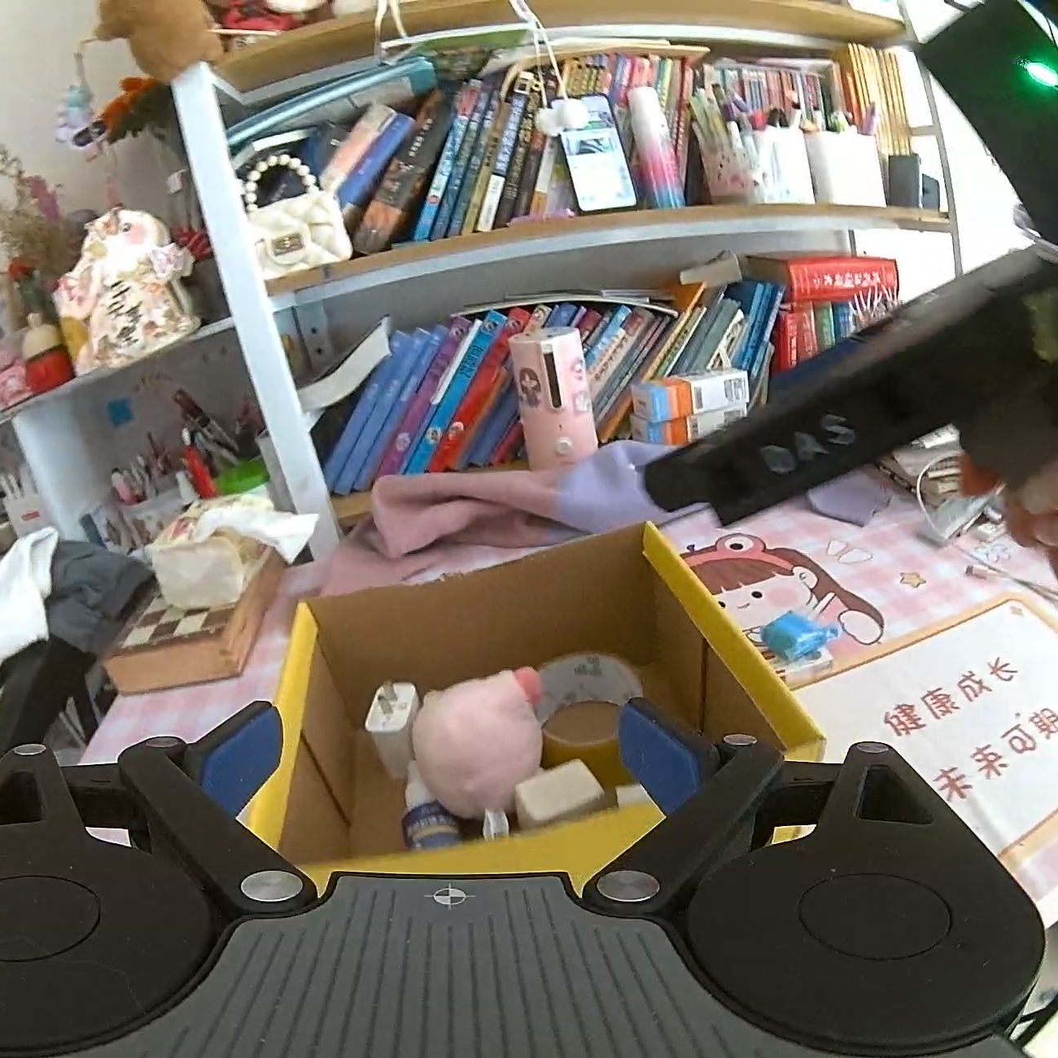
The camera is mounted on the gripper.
Would the pink plush toy at <474, 729> go between two walls 0.033 metres apart? Return a boolean.
false

Which has the lower depth value, the yellow cardboard box at <619, 592> or the pink plush toy at <474, 729>?
pink plush toy

Next, the distance between the yellow cardboard box at <619, 592> and the pink plush toy at <474, 729>. (in meters) Just the number.
0.149

